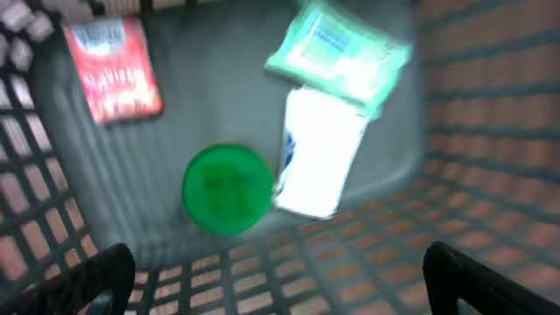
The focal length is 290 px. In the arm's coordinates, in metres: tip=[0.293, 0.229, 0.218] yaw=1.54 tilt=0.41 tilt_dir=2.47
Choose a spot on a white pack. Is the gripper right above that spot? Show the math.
White pack: at (319, 157)
Going straight down, the gripper lands at: (230, 165)
Gap right in the picture ≈ 0.089 m
Gap up in the picture ≈ 0.008 m
Picture right, in the arm's axes = (cos(yaw), sin(yaw)) = (cos(1.54), sin(1.54)) = (0.031, 1.000)
Picture up, in the arm's axes = (-sin(yaw), cos(yaw)) = (-1.000, 0.031)
Move = gap right * picture right + gap up * picture up = 0.089 * (0.031, 1.000) + 0.008 * (-1.000, 0.031) = (-0.005, 0.089) m
Target = tip + move = (0.293, 0.229) + (-0.005, 0.089) = (0.288, 0.318) m
Length of the move = sqrt((-0.005)^2 + 0.089^2) = 0.089 m
Lined up (within 0.02 m)? 0.089 >= 0.02, so no
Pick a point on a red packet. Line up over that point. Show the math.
Red packet: at (114, 70)
Going straight down, the gripper lands at: (230, 165)
Gap right in the picture ≈ -0.095 m
Gap up in the picture ≈ 0.085 m
Picture right, in the arm's axes = (cos(yaw), sin(yaw)) = (cos(1.54), sin(1.54)) = (0.031, 1.000)
Picture up, in the arm's axes = (-sin(yaw), cos(yaw)) = (-1.000, 0.031)
Move = gap right * picture right + gap up * picture up = -0.095 * (0.031, 1.000) + 0.085 * (-1.000, 0.031) = (-0.088, -0.092) m
Target = tip + move = (0.293, 0.229) + (-0.088, -0.092) = (0.205, 0.137) m
Length of the move = sqrt((-0.088)^2 + (-0.092)^2) = 0.127 m
Lined up before moving (within 0.02 m)? 0.127 >= 0.02, so no
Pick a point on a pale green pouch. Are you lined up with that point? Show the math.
Pale green pouch: at (336, 48)
Going straight down, the gripper lands at: (230, 165)
Gap right in the picture ≈ 0.103 m
Gap up in the picture ≈ 0.116 m
Picture right, in the arm's axes = (cos(yaw), sin(yaw)) = (cos(1.54), sin(1.54)) = (0.031, 1.000)
Picture up, in the arm's axes = (-sin(yaw), cos(yaw)) = (-1.000, 0.031)
Move = gap right * picture right + gap up * picture up = 0.103 * (0.031, 1.000) + 0.116 * (-1.000, 0.031) = (-0.113, 0.107) m
Target = tip + move = (0.293, 0.229) + (-0.113, 0.107) = (0.180, 0.336) m
Length of the move = sqrt((-0.113)^2 + 0.107^2) = 0.156 m
Lined up (within 0.02 m)? 0.156 >= 0.02, so no
